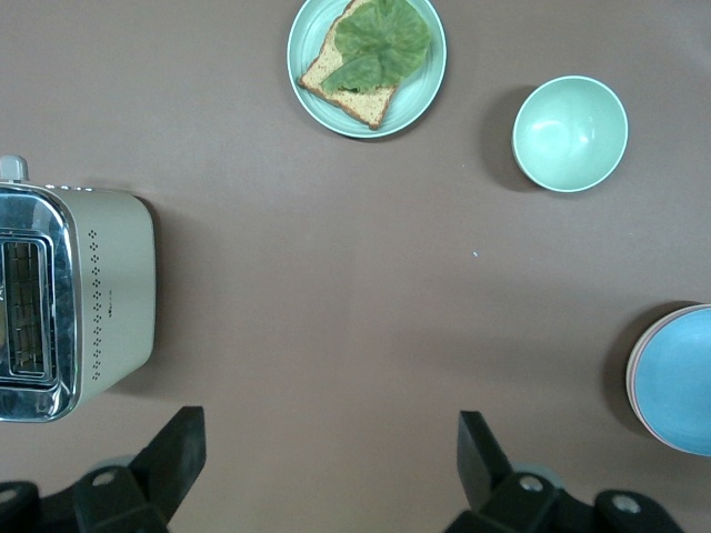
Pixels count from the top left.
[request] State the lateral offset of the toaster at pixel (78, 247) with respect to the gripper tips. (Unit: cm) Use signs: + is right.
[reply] -27.7
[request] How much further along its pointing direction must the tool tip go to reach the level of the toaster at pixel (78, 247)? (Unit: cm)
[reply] 27.8
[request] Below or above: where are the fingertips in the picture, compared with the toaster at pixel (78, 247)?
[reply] below
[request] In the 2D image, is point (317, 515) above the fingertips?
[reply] no
